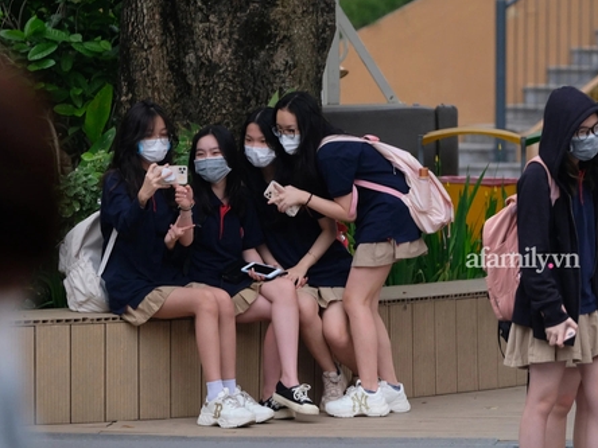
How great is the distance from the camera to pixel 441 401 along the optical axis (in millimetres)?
13871

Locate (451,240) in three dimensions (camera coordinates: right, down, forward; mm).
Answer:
(825, 87, 15363)

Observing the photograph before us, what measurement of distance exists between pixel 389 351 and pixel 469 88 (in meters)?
26.8

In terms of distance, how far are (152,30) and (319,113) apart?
2895 millimetres

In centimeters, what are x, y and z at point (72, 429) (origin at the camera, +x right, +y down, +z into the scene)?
(-100, 91, 1257)

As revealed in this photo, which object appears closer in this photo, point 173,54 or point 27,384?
point 27,384

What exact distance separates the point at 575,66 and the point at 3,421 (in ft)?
116

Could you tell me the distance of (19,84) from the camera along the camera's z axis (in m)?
3.18

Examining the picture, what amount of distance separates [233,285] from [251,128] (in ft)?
2.45

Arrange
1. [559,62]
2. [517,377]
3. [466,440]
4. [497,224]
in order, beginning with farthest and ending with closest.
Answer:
[559,62] > [517,377] > [466,440] > [497,224]

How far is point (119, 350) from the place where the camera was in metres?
12.9

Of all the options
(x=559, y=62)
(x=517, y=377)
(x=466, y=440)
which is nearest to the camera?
(x=466, y=440)

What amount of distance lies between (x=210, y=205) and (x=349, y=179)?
648 mm

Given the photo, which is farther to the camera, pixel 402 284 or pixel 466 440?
pixel 402 284

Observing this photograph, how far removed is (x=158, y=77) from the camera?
628 inches

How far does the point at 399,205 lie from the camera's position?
13.1 metres

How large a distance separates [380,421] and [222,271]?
1.00 metres

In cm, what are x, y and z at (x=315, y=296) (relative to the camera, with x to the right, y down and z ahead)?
(8, 34, 1322)

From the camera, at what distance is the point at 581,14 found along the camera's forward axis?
38.2 meters

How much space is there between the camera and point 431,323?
14.1 m

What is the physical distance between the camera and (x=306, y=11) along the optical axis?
15.9 m

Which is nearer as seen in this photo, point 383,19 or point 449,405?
point 449,405

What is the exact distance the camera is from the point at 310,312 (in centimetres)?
1302
